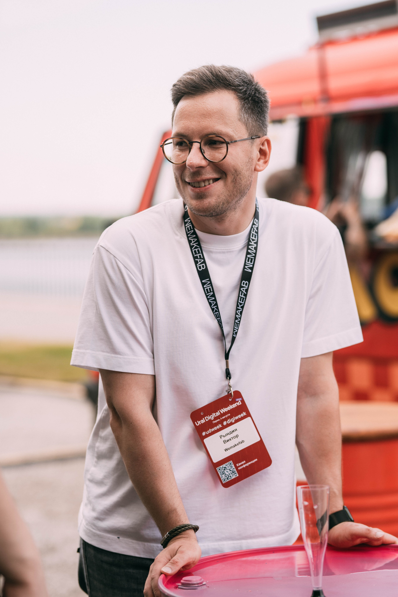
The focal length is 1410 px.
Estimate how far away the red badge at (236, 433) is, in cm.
250.0
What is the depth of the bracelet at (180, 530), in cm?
236.0
